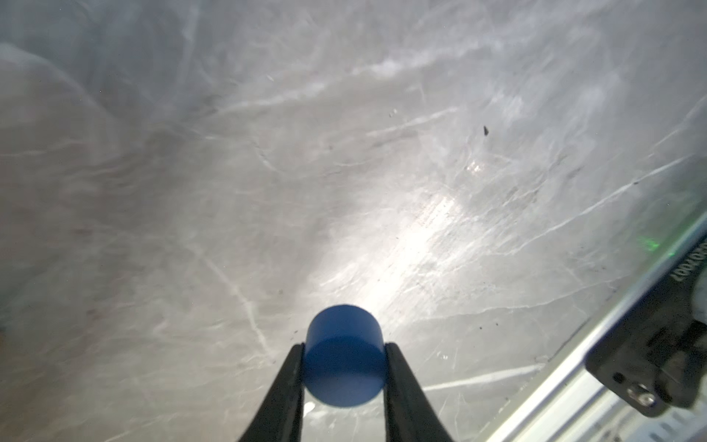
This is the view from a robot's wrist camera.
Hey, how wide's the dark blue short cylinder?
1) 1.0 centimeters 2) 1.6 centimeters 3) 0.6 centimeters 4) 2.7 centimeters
4)
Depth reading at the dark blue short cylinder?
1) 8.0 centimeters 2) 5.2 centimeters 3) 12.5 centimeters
1)
